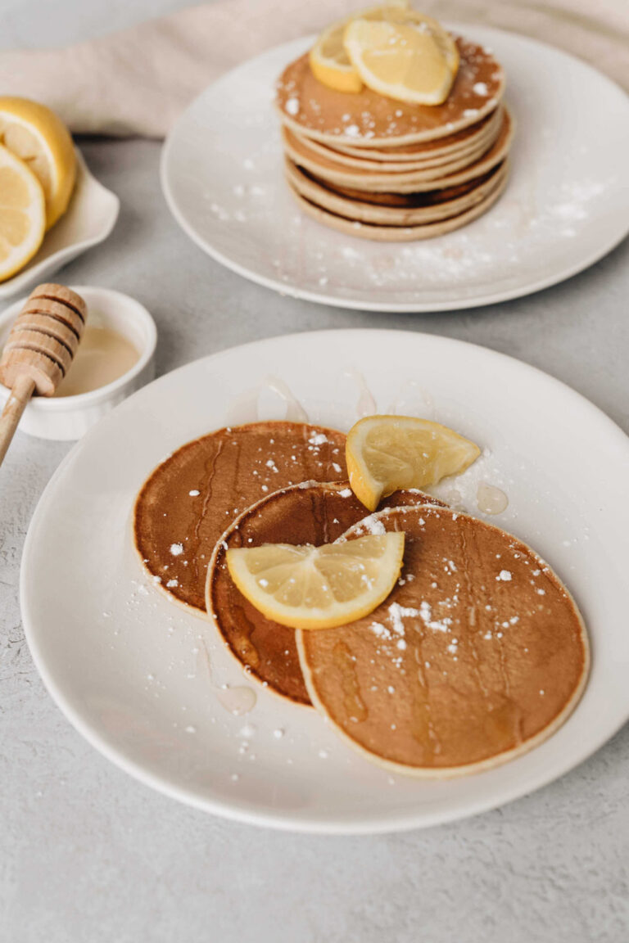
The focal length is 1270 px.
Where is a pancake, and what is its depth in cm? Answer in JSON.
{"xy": [453, 653], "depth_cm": 43.4}
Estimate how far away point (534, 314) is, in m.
0.624
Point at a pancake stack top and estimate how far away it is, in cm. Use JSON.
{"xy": [397, 150], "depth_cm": 59.7}
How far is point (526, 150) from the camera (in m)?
0.690
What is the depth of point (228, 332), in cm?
62.7
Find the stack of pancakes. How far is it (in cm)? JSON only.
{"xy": [394, 659], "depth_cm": 43.3}
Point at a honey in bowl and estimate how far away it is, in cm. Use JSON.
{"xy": [98, 361], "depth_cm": 58.9}
